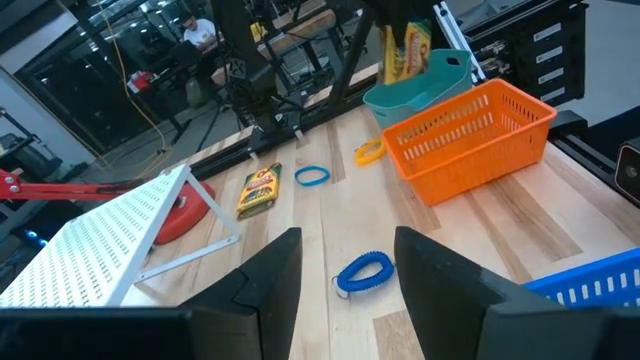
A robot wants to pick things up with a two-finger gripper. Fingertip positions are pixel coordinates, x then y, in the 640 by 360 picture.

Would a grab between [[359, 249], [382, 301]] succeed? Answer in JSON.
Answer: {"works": true}

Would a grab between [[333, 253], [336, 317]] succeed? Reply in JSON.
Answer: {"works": false, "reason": "slips"}

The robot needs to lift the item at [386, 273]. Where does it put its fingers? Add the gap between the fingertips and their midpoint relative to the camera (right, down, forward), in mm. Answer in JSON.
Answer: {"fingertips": [[332, 296], [397, 253]], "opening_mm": 78, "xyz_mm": [43, 92, 324]}

